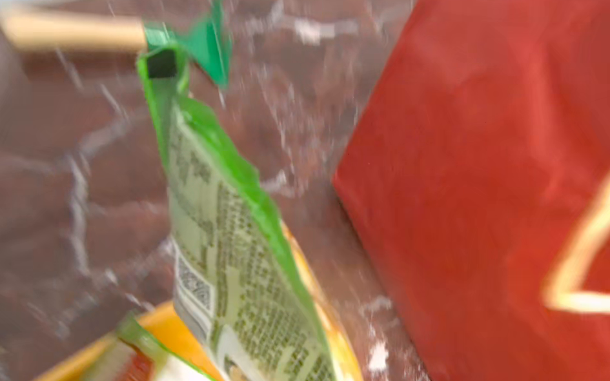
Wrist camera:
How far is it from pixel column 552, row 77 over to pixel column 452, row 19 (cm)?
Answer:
Roughly 6 cm in a straight line.
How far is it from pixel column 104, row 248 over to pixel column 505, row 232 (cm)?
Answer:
Roughly 26 cm in a straight line.
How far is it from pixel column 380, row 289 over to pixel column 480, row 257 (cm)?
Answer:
Roughly 14 cm in a straight line.
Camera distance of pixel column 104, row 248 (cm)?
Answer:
Close to 31 cm.
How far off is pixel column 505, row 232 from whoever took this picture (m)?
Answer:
That's 0.18 m.
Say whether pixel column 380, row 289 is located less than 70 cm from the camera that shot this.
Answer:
Yes.
